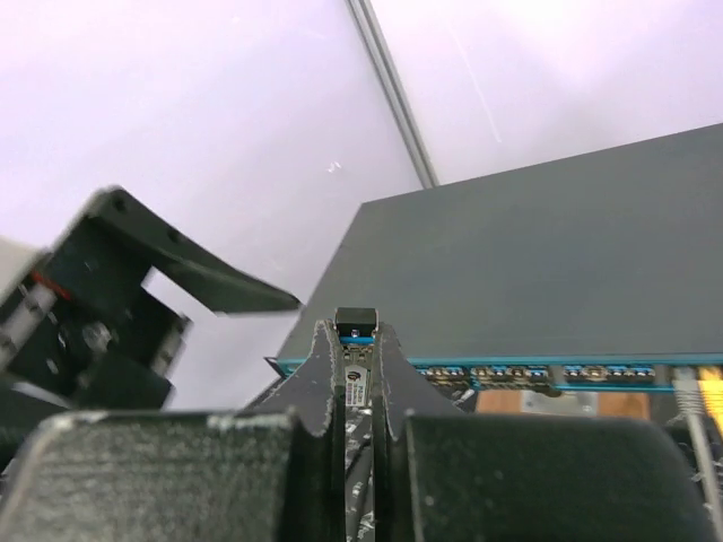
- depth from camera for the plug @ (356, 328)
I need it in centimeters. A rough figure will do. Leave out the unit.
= 13
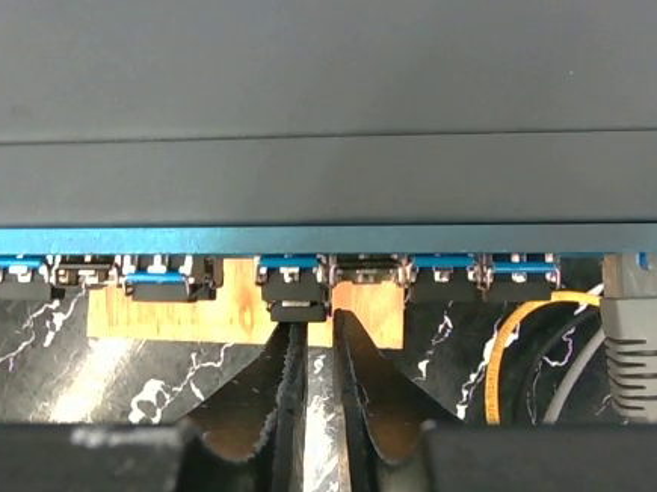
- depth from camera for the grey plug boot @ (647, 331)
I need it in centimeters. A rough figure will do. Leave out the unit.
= 11
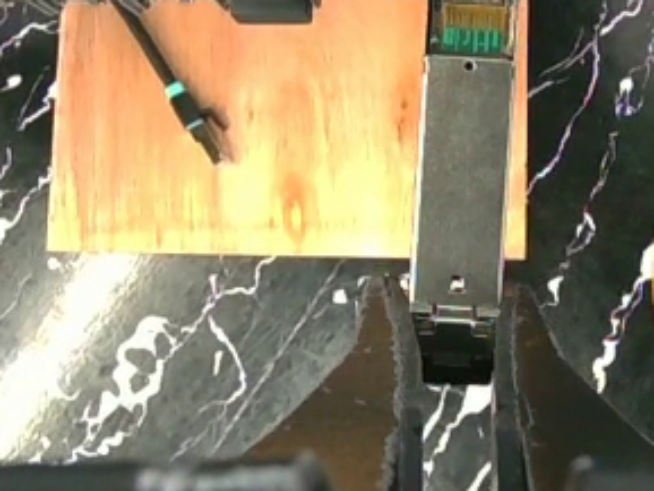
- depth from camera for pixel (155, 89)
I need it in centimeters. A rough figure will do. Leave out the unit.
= 43
